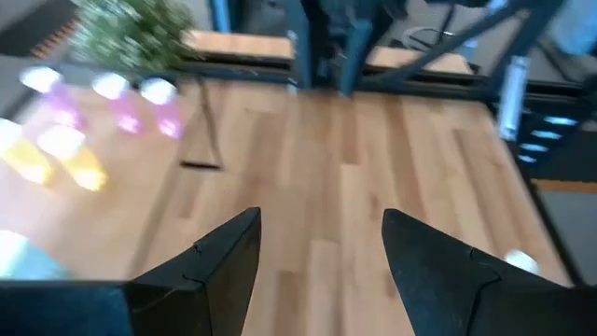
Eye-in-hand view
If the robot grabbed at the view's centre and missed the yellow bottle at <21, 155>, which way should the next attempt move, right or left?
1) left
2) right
1
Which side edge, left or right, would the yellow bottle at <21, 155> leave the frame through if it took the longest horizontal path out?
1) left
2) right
2
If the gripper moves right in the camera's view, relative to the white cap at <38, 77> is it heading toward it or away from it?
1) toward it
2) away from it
2
